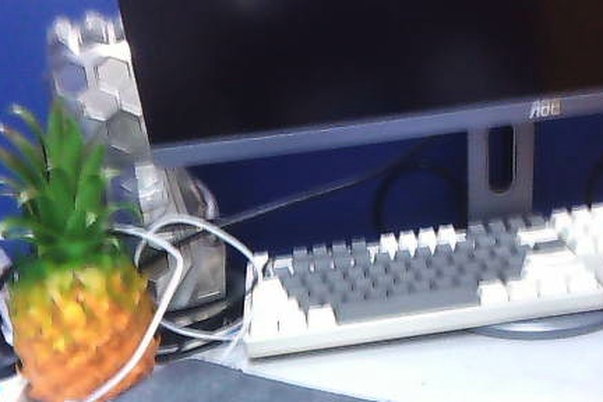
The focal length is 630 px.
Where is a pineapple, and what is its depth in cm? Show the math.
Position in the image: (81, 307)
Edges: (50, 110), (94, 390)
Span in pixels = sqrt((94 - 50)**2 + (390 - 110)**2) = 283 px
Physical span ~ 19.6 cm
Distance = focal length * physical span / span in pixels = 630 * 19.6 / 283 = 43.6 cm
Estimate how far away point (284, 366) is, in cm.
52.4
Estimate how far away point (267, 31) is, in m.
0.462
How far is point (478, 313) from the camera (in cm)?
51.4
